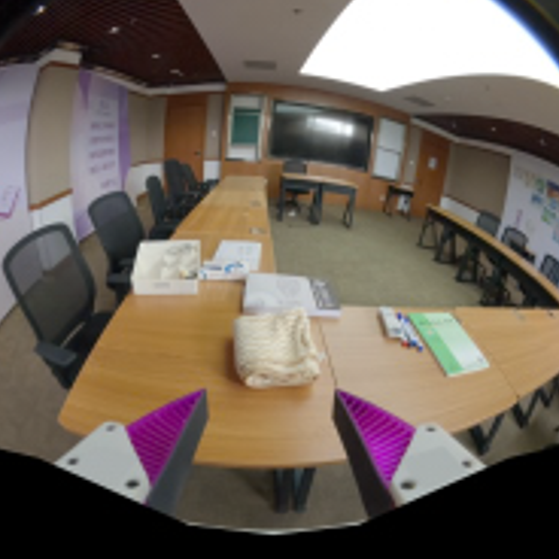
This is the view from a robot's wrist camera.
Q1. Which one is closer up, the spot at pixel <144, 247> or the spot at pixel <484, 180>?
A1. The spot at pixel <144, 247> is closer.

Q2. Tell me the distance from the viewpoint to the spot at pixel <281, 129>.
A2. The depth is 195.5 inches.

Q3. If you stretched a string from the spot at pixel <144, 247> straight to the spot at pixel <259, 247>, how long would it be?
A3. It's about 19.9 inches.

